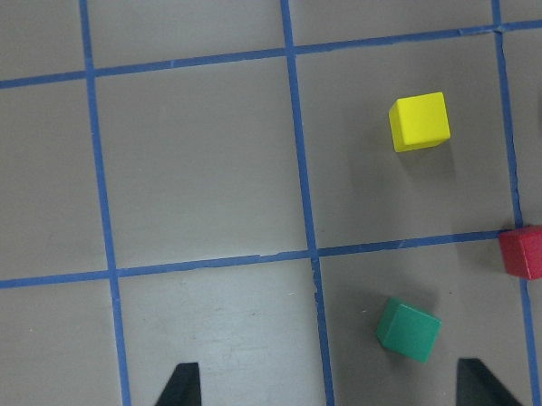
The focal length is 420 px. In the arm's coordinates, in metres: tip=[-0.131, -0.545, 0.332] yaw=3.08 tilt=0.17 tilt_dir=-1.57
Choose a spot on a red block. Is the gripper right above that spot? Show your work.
Red block: pixel (535, 251)
Going straight down, the gripper lands at: (309, 282)
Gap right in the image: about 0.237 m
Gap up in the image: about 0.032 m
Image right, in the arm's axes = (cos(yaw), sin(yaw)) = (cos(3.08), sin(3.08)) = (-0.998, 0.062)
Image up, in the arm's axes = (-sin(yaw), cos(yaw)) = (-0.062, -0.998)
Move = gap right * image right + gap up * image up = 0.237 * (-0.998, 0.062) + 0.032 * (-0.062, -0.998) = (-0.239, -0.017) m
Target = tip + move = (-0.131, -0.545) + (-0.239, -0.017) = (-0.370, -0.562) m
Length of the move = sqrt((-0.239)^2 + (-0.017)^2) = 0.240 m
Lined up (within 0.02 m)? 0.240 >= 0.02, so no
